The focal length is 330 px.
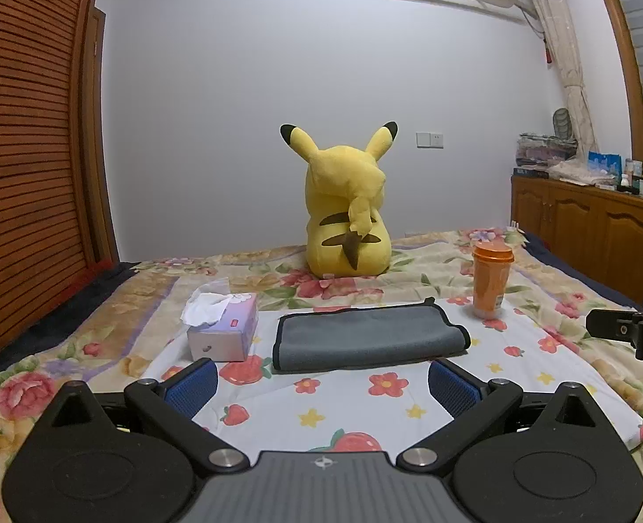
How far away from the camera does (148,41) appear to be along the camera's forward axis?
143.1 centimetres

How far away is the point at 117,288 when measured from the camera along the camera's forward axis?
29.57 inches

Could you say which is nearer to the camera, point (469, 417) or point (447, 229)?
point (469, 417)

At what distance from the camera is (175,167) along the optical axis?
5.497 feet

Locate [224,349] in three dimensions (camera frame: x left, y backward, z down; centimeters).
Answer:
(14.6, -46.4, 13.1)

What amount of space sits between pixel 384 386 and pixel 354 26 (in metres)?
1.896

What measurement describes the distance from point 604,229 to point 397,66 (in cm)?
138.4

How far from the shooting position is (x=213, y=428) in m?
0.328

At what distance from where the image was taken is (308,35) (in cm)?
152.9

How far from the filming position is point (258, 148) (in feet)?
5.556

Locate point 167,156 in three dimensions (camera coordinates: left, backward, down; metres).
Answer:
(0.867, -1.651, -0.608)

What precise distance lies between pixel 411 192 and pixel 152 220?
1522mm

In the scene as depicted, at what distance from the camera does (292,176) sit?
5.743 ft

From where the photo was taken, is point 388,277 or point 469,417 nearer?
point 469,417

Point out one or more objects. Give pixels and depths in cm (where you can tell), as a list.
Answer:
- grey towel (369, 339): 48.6 cm
- wooden cabinet (596, 227): 112.4 cm
- orange lidded cup (492, 282): 52.9 cm
- white flowered cloth (344, 403): 36.9 cm
- slatted wooden wardrobe (18, 178)
- yellow plush toy (347, 214): 83.4 cm

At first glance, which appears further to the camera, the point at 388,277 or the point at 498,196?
the point at 498,196

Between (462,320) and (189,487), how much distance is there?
58.8 centimetres

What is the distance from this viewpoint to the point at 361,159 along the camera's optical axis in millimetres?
817
